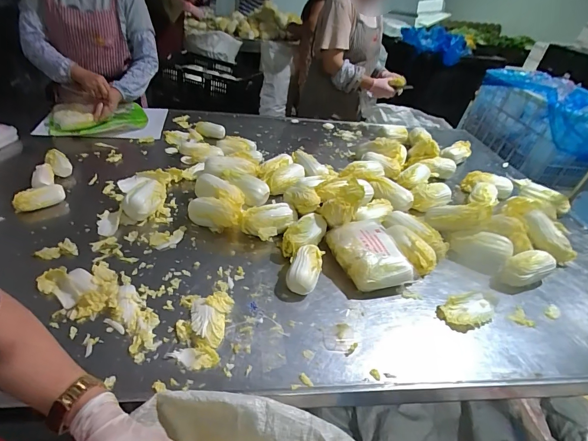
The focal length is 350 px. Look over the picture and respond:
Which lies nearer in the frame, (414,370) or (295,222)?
(414,370)

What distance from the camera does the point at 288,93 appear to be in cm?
278.0

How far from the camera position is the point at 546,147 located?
4.639 ft

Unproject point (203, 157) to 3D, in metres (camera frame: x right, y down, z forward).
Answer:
(-0.287, -0.198, 1.065)

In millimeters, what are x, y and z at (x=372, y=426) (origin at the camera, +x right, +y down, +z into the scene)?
(230, 614, 1053)

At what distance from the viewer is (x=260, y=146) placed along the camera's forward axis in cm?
126.7

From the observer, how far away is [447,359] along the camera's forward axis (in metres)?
0.672

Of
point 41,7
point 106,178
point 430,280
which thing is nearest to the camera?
point 430,280

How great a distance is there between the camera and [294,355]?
2.046 ft

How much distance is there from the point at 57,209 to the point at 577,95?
2063 mm

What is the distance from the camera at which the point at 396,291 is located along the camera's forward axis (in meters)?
0.796

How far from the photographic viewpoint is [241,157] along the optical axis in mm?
1066

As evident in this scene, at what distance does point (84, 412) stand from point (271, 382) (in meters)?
0.318

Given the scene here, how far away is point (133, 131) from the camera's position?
1.197 meters

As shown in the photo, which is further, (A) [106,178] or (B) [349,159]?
(B) [349,159]

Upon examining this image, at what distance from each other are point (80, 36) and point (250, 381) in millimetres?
1255

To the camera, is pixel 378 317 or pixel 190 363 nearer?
pixel 190 363

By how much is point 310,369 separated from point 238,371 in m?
0.125

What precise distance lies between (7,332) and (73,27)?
1196 mm

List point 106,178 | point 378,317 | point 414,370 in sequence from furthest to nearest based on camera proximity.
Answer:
point 106,178, point 378,317, point 414,370

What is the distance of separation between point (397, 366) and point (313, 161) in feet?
2.121

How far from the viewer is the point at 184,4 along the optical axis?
1997mm

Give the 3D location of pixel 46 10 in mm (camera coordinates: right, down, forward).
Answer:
(-821, -695, 1082)
